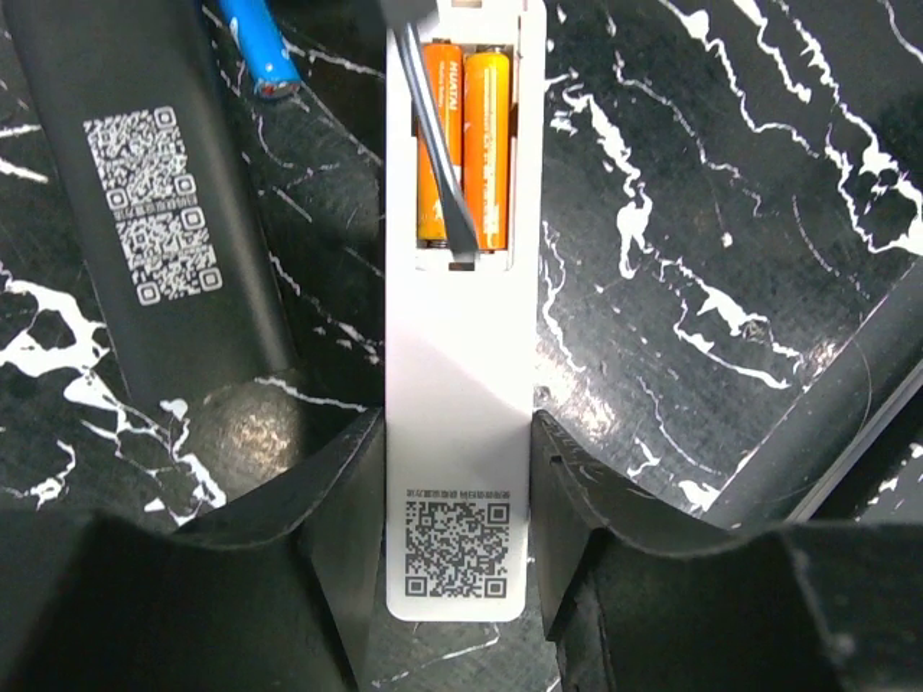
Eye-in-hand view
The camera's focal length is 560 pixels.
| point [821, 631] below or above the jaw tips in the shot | Below. |
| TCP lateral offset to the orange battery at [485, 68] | 0.6 cm right. |
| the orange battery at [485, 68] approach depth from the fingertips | 4.4 cm. |
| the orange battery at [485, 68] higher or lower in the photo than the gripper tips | Higher. |
